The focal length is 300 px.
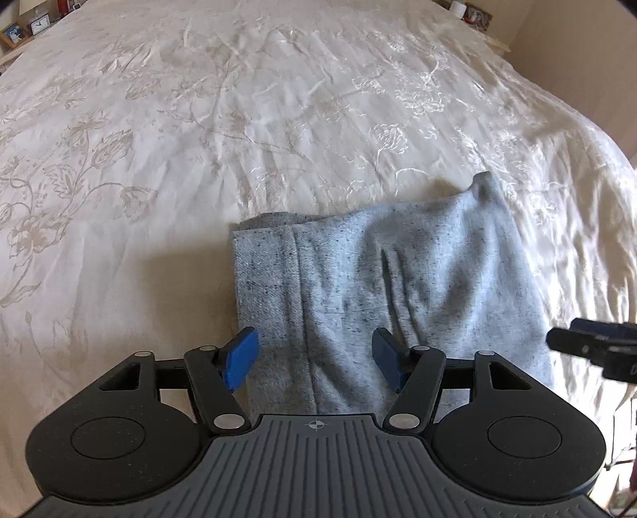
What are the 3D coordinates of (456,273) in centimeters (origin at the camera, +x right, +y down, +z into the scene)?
(11.4, 0.2, 22.3)

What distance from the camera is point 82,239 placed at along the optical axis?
20.1cm

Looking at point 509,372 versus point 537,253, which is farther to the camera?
point 537,253

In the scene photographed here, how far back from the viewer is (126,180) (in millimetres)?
232

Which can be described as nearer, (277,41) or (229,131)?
(229,131)

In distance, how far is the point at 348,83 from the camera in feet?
1.163

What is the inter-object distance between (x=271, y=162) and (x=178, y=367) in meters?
0.223

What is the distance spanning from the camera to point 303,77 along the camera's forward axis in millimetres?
343

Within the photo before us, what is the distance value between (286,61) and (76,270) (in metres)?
0.385

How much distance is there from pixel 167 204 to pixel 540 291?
0.397m

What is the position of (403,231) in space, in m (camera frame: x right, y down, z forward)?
(0.070, -0.032, 0.229)

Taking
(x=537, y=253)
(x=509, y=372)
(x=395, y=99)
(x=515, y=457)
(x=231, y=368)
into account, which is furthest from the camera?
(x=395, y=99)

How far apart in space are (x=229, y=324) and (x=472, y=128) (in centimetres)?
43.0

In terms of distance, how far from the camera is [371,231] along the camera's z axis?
227mm

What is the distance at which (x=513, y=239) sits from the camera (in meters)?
0.246

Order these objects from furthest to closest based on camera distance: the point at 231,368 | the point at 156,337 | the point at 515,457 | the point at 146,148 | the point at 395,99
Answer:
1. the point at 395,99
2. the point at 146,148
3. the point at 156,337
4. the point at 231,368
5. the point at 515,457

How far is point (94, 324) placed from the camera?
0.178 metres

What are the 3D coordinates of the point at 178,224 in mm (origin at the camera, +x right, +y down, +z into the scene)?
(-114, -39, 225)

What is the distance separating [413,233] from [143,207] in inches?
9.06

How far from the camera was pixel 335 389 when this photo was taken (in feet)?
0.564

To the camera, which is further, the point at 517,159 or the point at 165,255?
the point at 517,159

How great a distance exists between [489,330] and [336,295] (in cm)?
13.0

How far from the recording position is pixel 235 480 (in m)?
0.044
